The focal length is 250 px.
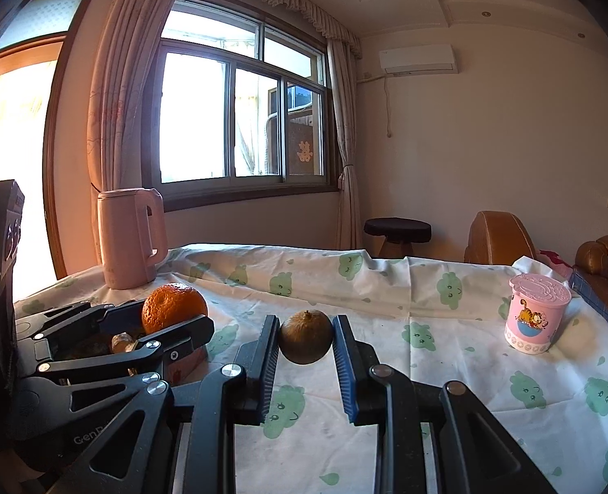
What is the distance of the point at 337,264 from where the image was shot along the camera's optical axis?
43.2cm

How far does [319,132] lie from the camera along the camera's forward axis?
2228 mm

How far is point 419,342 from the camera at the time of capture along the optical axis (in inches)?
10.80

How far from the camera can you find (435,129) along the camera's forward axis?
196.7 cm

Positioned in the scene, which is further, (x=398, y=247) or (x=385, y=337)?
(x=398, y=247)

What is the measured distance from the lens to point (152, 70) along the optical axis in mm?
896

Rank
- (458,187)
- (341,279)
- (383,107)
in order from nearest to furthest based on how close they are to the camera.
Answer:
(341,279) → (458,187) → (383,107)

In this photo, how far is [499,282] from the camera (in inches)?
12.74

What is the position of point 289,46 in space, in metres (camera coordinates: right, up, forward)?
(-0.138, 1.925, 1.834)

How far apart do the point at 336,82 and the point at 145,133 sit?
1.782 meters

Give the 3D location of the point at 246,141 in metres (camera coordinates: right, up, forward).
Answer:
(-0.407, 0.755, 1.652)

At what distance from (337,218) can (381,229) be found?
556mm

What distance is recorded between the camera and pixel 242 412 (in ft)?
0.205

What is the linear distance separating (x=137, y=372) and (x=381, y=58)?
2875 millimetres

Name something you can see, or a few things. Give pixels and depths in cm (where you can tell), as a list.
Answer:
- small round brown fruit (306, 337): 10.2 cm
- pink lidded cup (535, 313)

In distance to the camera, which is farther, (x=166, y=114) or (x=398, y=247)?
(x=398, y=247)

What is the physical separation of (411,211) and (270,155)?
1445 millimetres

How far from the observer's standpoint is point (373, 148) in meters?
2.411
